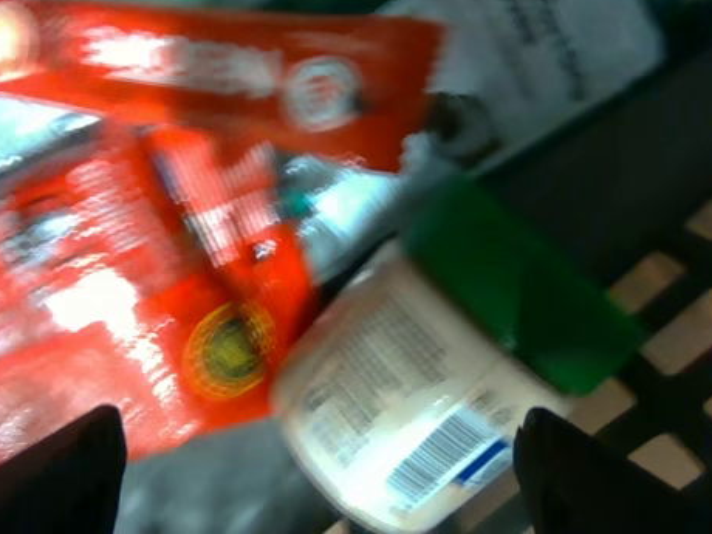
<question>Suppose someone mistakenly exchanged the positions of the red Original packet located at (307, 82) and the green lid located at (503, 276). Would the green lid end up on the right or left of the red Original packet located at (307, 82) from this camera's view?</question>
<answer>left</answer>
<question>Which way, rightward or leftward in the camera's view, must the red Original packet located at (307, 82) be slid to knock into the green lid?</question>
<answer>rightward</answer>
